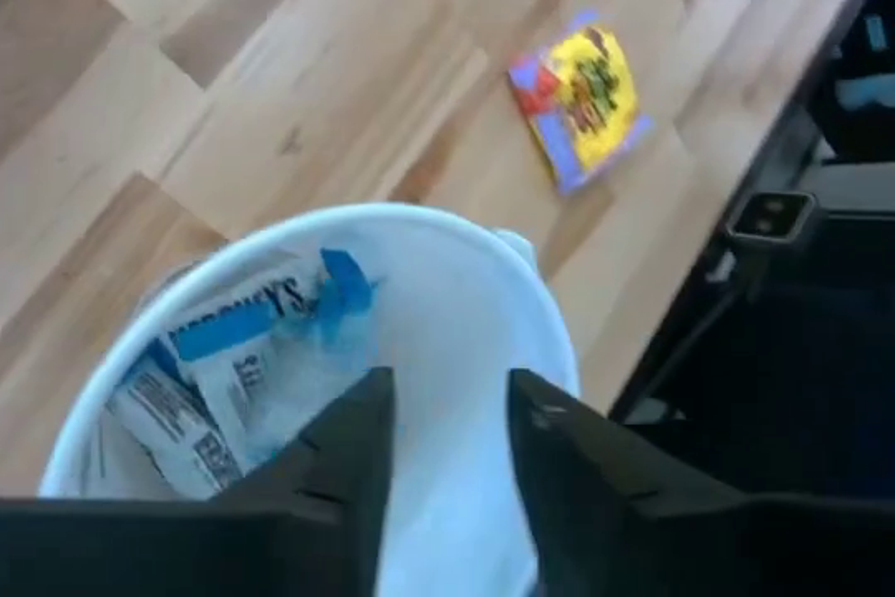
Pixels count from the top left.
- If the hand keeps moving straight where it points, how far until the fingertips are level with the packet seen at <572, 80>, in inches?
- Approximately 8.4 in.
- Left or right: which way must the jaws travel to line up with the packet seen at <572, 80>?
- Right.
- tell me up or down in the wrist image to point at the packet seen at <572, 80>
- Up.
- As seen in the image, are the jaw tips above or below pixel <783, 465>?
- Above.
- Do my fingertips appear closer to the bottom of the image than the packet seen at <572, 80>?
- Yes.
